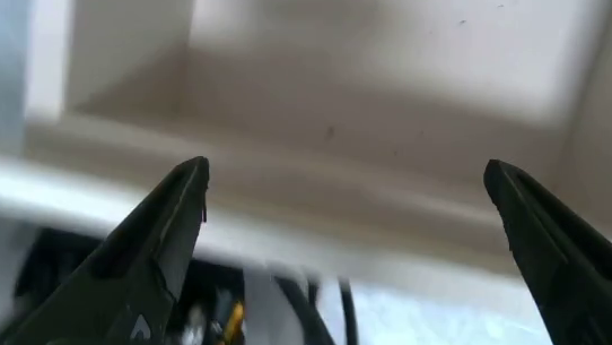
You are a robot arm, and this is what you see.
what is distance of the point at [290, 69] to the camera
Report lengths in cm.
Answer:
Depth: 32.6 centimetres.
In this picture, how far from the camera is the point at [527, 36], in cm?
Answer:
Its depth is about 30.6 centimetres.
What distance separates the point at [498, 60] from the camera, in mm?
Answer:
Roughly 311 millimetres from the viewpoint.
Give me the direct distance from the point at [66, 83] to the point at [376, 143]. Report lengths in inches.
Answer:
I get 9.1 inches.
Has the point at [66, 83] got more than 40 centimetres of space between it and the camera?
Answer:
no
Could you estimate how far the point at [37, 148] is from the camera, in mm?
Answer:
Around 181 millimetres.
